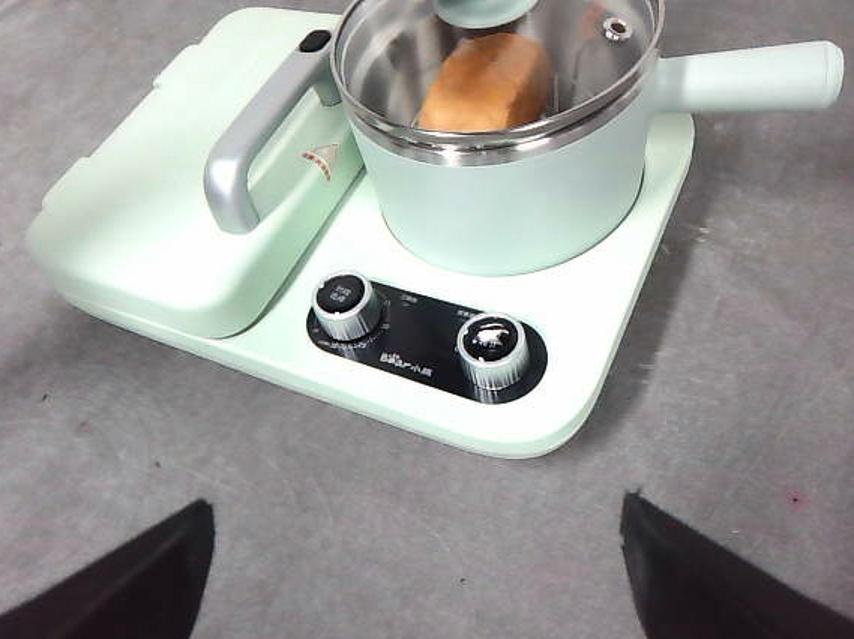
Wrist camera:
lateral gap to the lid at [393, 44]: left 1.1 cm
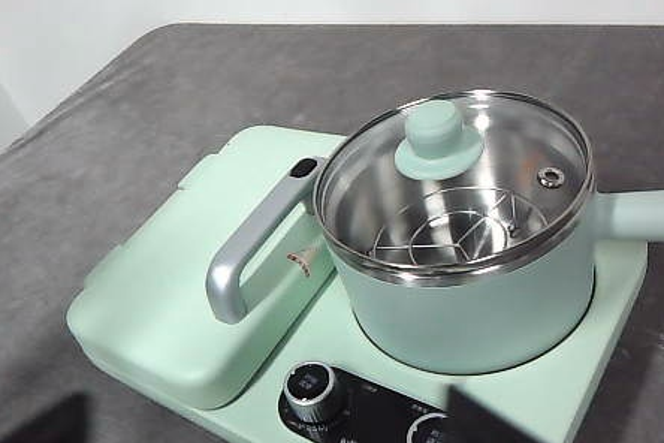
lateral gap to the lid at [462, 184]: right 11.1 cm
